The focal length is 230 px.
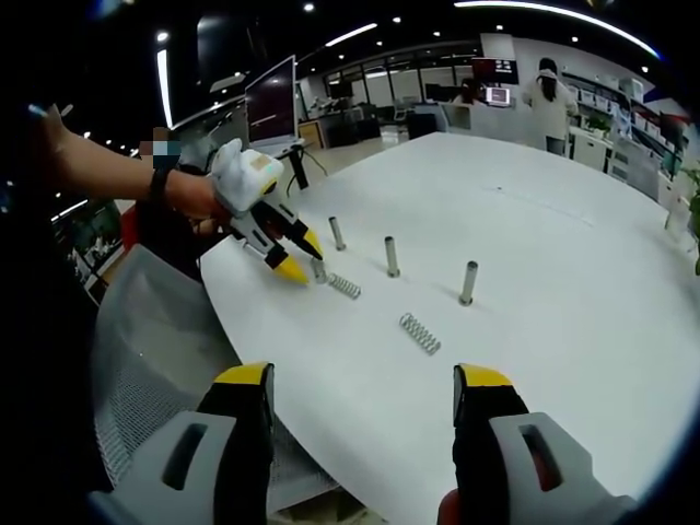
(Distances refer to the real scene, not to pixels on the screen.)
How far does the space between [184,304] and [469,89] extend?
247.3 centimetres

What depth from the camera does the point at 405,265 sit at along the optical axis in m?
0.322

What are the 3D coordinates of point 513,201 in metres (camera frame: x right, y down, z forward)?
(0.328, -0.139, 0.397)

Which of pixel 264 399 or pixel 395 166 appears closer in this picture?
pixel 264 399

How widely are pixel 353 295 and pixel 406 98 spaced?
5.789 m

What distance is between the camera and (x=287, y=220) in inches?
12.01

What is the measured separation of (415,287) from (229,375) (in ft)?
0.798

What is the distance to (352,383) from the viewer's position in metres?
0.210

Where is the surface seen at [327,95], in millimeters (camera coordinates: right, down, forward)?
(-752, -4231, 4538)

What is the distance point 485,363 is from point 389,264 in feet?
0.553

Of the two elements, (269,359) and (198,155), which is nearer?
(269,359)

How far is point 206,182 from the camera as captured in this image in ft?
0.789

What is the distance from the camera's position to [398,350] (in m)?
0.227

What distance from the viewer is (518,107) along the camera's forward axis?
2262 millimetres

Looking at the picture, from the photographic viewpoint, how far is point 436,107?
356.2 cm

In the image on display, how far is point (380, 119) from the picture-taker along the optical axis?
458.9 cm

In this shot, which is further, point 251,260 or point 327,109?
point 327,109
